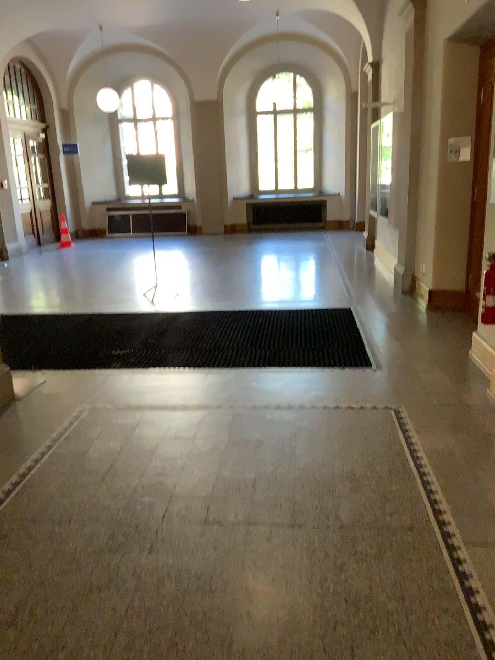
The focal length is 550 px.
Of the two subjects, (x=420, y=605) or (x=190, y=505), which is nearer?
(x=420, y=605)

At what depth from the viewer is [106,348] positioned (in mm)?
4930

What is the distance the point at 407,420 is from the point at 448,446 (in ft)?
1.20

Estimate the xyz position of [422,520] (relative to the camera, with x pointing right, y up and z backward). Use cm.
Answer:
(77, -86, -241)

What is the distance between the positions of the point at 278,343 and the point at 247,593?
293 cm

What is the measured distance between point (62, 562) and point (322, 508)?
1.14 metres

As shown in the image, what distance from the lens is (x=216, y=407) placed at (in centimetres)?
364

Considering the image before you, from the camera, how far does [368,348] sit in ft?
15.3

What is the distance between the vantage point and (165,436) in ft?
10.7

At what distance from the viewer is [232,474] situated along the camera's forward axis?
284 cm

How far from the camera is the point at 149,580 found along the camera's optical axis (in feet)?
6.98

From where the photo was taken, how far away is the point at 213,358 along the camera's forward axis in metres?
4.57

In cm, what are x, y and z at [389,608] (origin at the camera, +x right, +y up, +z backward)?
(50, -101, -195)

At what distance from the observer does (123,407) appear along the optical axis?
369 centimetres

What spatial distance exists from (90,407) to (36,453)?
645 mm

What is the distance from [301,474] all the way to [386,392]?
123cm

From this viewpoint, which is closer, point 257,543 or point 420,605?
point 420,605

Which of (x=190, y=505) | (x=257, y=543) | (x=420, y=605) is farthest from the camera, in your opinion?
(x=190, y=505)

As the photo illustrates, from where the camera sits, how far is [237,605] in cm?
198

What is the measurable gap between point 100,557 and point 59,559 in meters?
0.17

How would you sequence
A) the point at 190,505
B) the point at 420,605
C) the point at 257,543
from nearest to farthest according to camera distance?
the point at 420,605
the point at 257,543
the point at 190,505

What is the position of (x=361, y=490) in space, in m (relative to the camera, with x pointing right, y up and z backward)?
(0.55, -0.80, -2.65)
